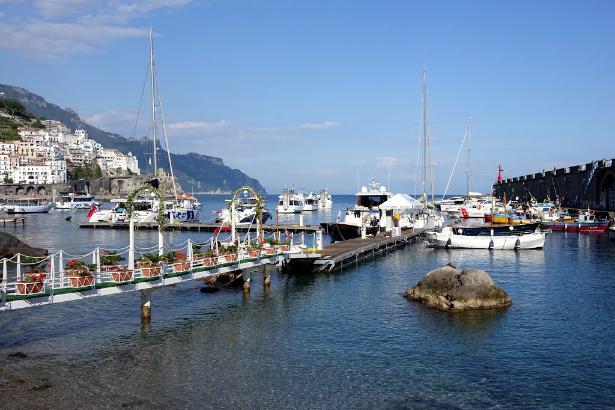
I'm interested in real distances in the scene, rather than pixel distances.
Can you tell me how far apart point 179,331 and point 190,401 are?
24.0 feet

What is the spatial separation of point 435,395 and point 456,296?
11.2 metres

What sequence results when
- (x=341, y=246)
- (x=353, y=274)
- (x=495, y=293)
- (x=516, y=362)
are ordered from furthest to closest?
(x=341, y=246) → (x=353, y=274) → (x=495, y=293) → (x=516, y=362)

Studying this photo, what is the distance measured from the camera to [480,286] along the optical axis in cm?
2628

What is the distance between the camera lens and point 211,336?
21.4 meters

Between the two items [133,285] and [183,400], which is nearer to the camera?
[183,400]

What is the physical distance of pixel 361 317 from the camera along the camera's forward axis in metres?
24.7

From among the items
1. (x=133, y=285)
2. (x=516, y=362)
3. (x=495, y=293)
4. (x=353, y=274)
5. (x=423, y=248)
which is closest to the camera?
(x=516, y=362)

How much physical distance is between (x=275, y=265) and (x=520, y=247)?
2749 cm

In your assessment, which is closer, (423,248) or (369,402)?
(369,402)

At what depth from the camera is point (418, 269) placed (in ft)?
129

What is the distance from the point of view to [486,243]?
5094 centimetres

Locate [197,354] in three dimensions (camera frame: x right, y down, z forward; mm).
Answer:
(-4047, 5503, 19047)

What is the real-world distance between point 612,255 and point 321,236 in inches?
1068

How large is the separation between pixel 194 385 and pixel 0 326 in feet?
39.0

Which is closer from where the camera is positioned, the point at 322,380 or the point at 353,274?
the point at 322,380

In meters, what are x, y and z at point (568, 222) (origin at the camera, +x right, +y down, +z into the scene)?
(35.75, 2.43, 71.06)

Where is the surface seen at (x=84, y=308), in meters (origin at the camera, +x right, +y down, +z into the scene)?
(-11.26, 5.24, 26.23)

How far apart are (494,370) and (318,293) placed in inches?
550

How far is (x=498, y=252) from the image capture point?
4894 centimetres

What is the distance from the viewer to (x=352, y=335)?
21.8 metres

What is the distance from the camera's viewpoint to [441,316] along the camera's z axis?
24469 millimetres

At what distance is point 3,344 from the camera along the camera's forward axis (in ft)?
65.7
